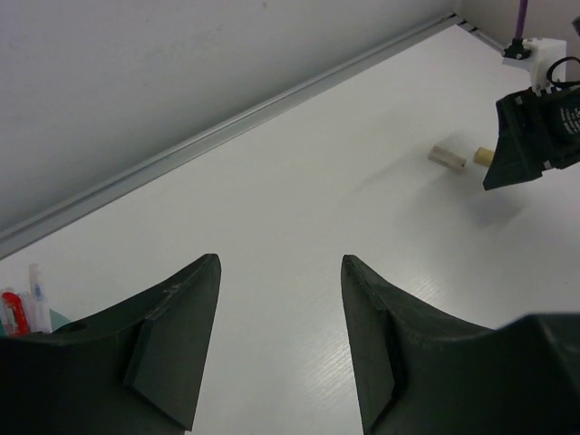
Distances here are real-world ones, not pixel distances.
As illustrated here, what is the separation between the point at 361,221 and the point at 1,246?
49.6cm

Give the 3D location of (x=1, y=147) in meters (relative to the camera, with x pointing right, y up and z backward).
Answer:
(-0.359, 0.093, -0.431)

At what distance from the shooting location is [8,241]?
0.48m

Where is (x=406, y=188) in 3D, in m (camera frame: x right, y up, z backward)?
(0.167, 0.050, -0.518)

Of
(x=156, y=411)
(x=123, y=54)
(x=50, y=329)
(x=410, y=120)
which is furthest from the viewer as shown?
(x=410, y=120)

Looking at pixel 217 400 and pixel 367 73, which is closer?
pixel 217 400

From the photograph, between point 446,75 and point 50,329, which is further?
point 446,75

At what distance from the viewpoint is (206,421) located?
369 millimetres

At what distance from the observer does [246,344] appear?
1.337 feet

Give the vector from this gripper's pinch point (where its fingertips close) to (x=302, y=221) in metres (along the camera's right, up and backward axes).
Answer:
(0.019, 0.017, -0.338)

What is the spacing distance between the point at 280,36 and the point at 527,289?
51.3 centimetres

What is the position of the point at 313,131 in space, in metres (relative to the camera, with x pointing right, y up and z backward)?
(0.033, 0.145, -0.567)

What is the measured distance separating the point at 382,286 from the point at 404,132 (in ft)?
1.70

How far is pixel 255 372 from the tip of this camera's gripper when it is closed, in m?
0.29

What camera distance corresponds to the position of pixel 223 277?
1.463 feet

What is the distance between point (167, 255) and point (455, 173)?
432 mm

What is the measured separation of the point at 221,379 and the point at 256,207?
22.3 cm

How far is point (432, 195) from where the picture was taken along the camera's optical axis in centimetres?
51.3

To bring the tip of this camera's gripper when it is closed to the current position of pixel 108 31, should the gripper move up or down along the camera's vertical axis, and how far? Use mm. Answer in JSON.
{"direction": "up", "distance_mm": 241}

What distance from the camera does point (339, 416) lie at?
374 millimetres

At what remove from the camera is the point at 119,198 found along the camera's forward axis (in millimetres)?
502

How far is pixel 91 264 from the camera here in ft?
1.48

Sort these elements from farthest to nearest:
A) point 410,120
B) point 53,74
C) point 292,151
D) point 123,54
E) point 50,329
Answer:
point 410,120 → point 292,151 → point 123,54 → point 53,74 → point 50,329

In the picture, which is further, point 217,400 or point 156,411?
point 217,400

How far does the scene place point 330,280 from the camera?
0.45 m

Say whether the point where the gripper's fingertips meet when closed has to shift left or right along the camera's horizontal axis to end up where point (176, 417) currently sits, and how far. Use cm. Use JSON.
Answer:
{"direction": "left", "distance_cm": 2.6}

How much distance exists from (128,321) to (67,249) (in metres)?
0.46
